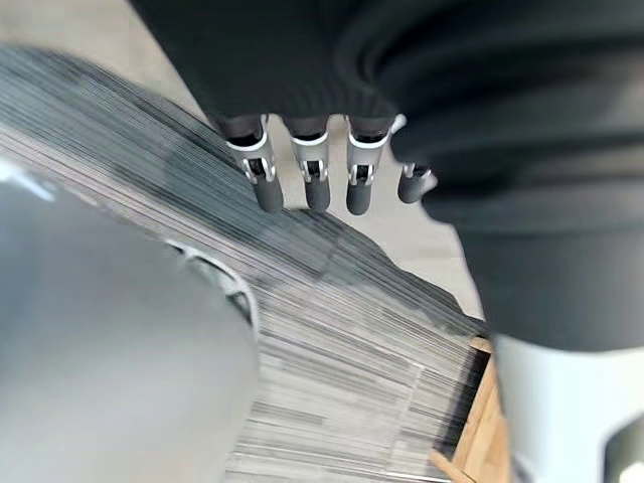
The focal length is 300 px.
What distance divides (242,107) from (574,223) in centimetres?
8.2

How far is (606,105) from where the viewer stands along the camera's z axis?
0.042 m

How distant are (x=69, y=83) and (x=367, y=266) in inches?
25.78

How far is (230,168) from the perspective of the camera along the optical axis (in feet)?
1.907

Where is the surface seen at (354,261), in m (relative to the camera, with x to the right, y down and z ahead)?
(0.061, 0.026, 0.758)

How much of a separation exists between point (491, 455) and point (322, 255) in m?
0.664

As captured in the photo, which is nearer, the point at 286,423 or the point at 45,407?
the point at 45,407

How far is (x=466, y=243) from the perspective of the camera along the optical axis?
2.62 inches

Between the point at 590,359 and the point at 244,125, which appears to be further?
the point at 244,125

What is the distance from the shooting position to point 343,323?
76.2cm

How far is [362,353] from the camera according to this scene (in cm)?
80.2

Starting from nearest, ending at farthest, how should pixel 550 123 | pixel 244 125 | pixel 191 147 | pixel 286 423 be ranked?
1. pixel 550 123
2. pixel 244 125
3. pixel 191 147
4. pixel 286 423

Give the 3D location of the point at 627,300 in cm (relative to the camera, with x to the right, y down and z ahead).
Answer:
(5.1, 0.8, 5.2)

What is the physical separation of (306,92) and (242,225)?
0.557m

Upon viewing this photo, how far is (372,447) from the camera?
0.851 metres

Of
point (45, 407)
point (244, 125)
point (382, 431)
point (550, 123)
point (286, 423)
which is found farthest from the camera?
point (382, 431)

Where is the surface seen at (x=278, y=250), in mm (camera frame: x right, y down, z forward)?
(-113, -2, 654)

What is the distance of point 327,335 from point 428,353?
1.213ft

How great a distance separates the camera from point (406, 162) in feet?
0.232

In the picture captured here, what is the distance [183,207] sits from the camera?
1.809ft

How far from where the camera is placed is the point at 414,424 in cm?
92.8

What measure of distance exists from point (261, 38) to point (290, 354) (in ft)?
2.286

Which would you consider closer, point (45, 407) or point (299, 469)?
point (45, 407)
